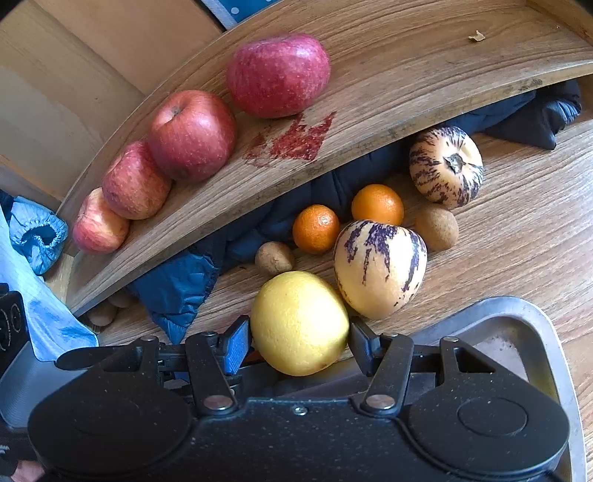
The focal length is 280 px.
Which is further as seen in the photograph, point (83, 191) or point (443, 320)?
point (83, 191)

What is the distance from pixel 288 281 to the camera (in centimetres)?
13.7

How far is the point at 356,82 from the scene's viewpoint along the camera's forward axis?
6.21 inches

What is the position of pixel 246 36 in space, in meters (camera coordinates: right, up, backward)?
(-0.040, 0.162, -0.154)

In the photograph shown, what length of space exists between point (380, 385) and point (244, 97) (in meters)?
0.17

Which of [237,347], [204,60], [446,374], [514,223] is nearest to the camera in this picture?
[446,374]

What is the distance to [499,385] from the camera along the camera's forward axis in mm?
53

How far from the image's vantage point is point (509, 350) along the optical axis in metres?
0.11

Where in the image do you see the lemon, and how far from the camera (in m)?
(299,323), 0.124 m

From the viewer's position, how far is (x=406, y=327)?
15.3 cm

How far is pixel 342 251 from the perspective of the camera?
142mm

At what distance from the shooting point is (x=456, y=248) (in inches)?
6.05

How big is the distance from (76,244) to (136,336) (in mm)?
131

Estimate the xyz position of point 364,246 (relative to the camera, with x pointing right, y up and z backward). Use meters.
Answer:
(0.031, 0.005, -0.133)

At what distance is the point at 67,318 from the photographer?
26.1 cm

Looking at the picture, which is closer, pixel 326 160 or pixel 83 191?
pixel 326 160

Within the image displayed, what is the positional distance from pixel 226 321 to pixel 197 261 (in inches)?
2.16

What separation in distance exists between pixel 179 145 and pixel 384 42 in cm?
17.2
